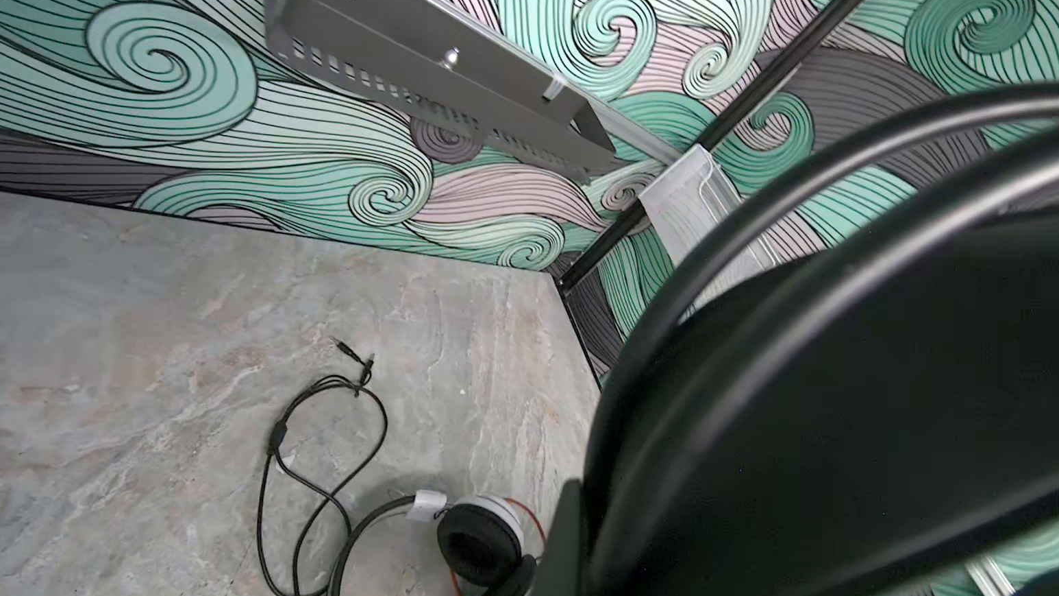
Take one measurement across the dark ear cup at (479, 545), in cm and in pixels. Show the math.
True span ≈ 9.5 cm
Opposite edges: (444, 516), (511, 573)
Apparent span = √((511 − 444)² + (573 − 516)²) = 88 px
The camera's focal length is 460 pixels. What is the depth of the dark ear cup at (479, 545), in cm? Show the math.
Distance = focal length × true span / apparent span = 460 × 9.5 / 88 = 49.7 cm
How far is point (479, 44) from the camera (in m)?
0.57
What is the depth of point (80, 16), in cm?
43.1
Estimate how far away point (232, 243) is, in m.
0.61
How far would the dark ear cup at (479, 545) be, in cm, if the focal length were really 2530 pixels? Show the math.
Distance = focal length × true span / apparent span = 2530 × 9.5 / 88 = 273.1 cm
